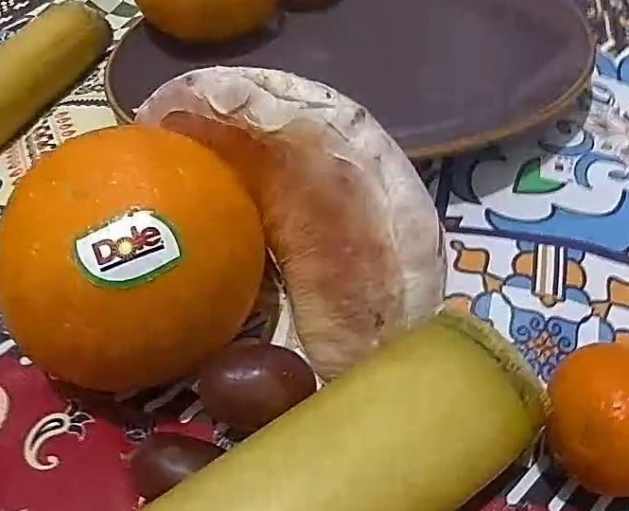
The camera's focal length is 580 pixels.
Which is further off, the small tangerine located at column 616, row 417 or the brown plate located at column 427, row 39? the brown plate
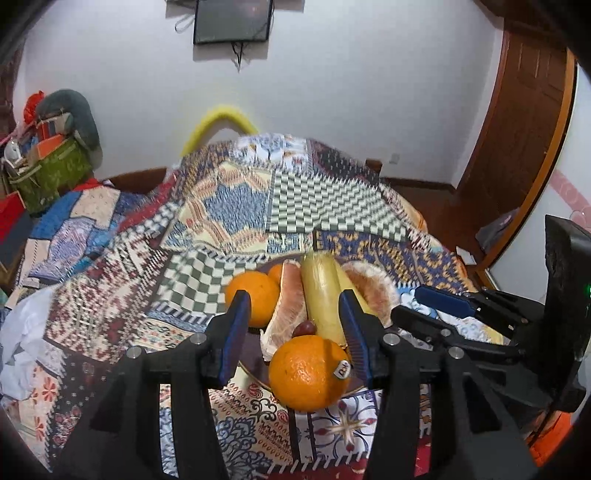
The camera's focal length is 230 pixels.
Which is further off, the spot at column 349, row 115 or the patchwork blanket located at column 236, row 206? the spot at column 349, row 115
